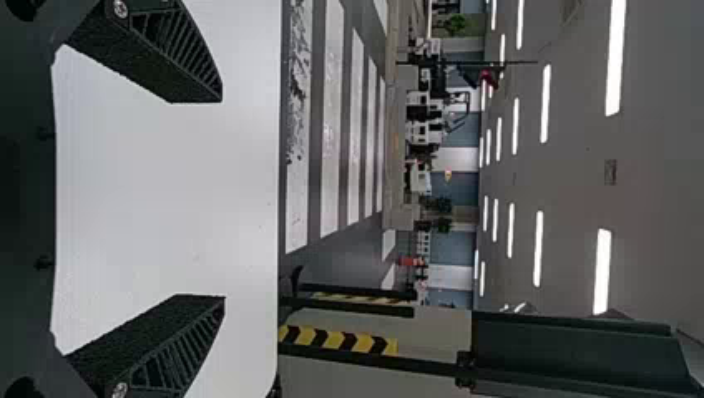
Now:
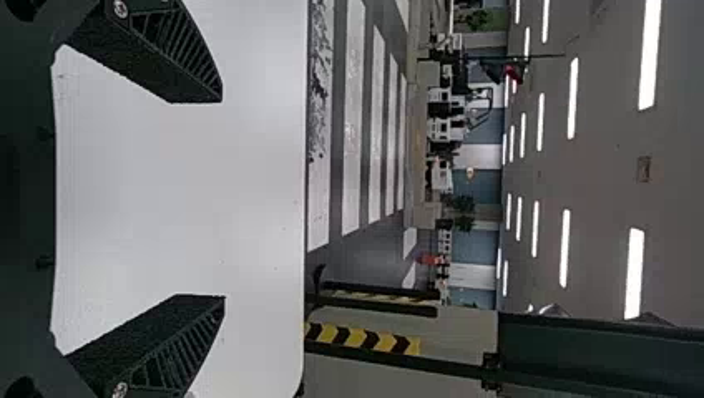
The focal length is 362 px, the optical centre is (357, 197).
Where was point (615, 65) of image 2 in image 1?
[584, 72]
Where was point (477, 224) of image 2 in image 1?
[455, 226]
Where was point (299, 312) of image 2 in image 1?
[273, 313]
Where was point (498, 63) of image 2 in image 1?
[475, 68]
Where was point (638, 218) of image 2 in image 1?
[606, 219]
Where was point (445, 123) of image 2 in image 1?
[424, 126]
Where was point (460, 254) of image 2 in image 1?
[439, 255]
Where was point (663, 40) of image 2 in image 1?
[627, 50]
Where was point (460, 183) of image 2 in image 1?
[438, 185]
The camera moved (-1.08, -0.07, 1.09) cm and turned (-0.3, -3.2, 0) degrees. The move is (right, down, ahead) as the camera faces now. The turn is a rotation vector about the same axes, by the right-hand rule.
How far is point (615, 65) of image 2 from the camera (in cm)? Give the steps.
In image 1: (584, 72)
Lens distortion: small
With the camera's turn undone = (584, 72) rotated by (0.3, 3.2, 0) degrees = (614, 65)
Parallax in x = 614 - 615 = -1 px, too small to triangulate
Estimated depth ≈ 420.2 cm
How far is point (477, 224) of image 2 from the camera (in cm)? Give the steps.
In image 1: (455, 226)
Lens distortion: small
With the camera's turn undone = (455, 226) rotated by (0.3, 3.2, 0) degrees = (477, 225)
Parallax in y = 225 - 224 = 1 px, too small to triangulate
Estimated depth ≈ 1303.9 cm
